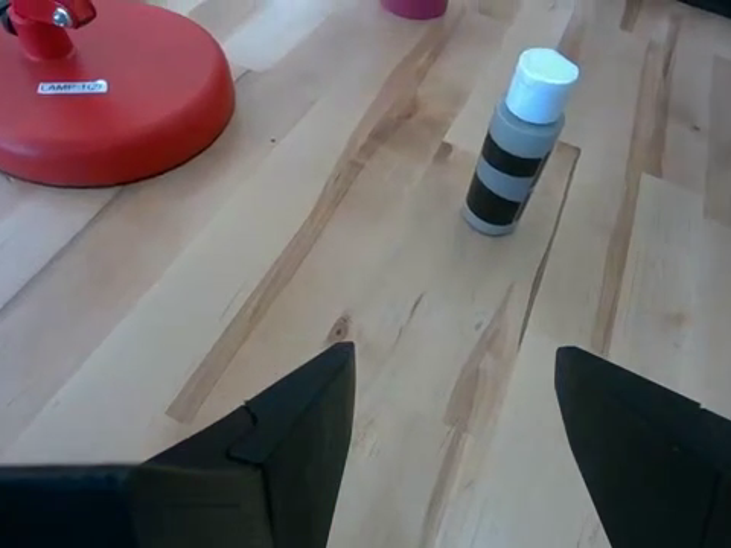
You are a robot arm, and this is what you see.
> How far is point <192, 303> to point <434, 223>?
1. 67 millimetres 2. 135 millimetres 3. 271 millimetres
2.
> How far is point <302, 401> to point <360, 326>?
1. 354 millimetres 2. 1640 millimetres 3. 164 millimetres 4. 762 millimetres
3.
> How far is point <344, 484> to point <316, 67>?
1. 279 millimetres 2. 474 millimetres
1.
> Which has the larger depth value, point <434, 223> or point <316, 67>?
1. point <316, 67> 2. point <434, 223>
1.
